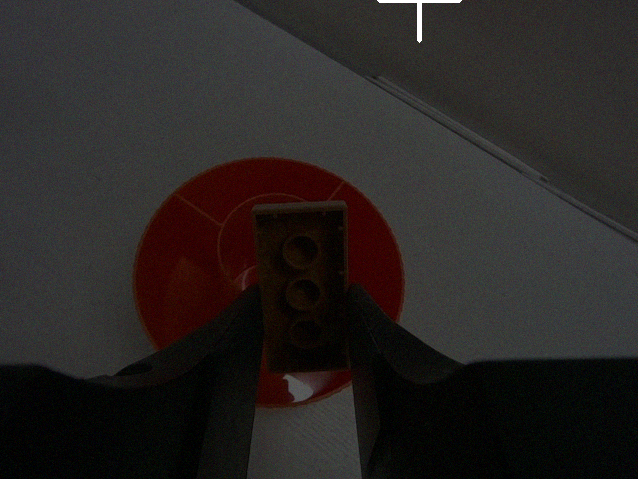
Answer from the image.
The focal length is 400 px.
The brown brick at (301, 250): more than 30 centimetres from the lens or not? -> nope
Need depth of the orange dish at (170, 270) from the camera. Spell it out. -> twenty-seven centimetres
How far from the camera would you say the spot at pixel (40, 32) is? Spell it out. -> thirty-nine centimetres
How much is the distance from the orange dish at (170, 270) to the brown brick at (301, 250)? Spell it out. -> sixteen centimetres
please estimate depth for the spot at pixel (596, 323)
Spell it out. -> thirty-five centimetres
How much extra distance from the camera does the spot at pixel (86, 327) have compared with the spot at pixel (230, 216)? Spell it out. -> seven centimetres
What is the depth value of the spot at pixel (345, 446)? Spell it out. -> twenty-seven centimetres
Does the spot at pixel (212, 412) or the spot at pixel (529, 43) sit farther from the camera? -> the spot at pixel (529, 43)
